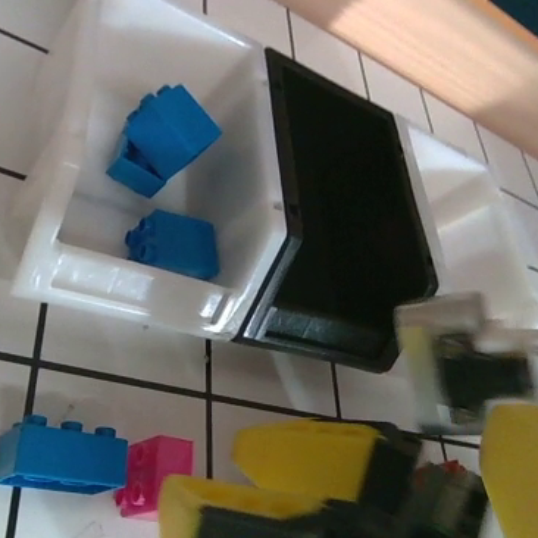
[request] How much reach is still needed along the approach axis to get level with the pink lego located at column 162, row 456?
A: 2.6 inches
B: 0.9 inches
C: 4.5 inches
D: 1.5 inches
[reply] C
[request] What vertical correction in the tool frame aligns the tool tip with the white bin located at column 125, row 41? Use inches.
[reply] 0.5 inches up
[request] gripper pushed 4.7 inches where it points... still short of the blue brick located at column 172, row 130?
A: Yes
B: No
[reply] A
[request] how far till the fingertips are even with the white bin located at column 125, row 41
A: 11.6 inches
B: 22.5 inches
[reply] A
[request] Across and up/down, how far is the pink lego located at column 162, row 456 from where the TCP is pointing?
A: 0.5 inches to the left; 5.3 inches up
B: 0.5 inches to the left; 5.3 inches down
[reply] B
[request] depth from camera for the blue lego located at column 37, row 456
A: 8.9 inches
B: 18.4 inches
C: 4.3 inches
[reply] A
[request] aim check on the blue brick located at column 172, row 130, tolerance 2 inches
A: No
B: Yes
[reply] B
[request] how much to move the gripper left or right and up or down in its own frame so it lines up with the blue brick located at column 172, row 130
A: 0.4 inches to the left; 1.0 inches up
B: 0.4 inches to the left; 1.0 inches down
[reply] B
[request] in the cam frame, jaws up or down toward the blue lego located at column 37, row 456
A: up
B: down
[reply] B
